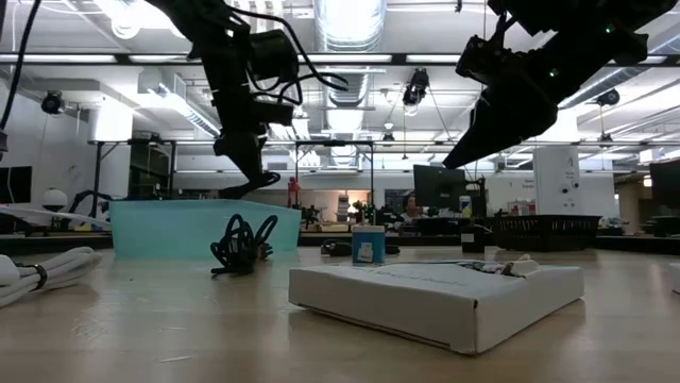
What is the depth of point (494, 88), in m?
0.294
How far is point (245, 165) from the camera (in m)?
0.543
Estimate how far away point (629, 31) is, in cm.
32.5
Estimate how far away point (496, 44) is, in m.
0.337
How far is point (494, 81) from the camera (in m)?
0.297
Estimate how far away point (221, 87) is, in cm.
49.0
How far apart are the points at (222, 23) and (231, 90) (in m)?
0.089
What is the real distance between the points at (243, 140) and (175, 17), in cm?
20.5
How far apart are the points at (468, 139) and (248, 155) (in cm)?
32.8
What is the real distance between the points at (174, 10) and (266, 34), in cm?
12.6
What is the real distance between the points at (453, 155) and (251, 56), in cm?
32.4
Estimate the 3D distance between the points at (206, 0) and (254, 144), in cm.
20.9
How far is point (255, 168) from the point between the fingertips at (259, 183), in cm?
3.2
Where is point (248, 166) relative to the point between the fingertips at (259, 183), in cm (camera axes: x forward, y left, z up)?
-2.6, 1.2, 2.6
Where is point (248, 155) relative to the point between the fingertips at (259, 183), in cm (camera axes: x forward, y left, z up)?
-3.1, 1.1, 4.2
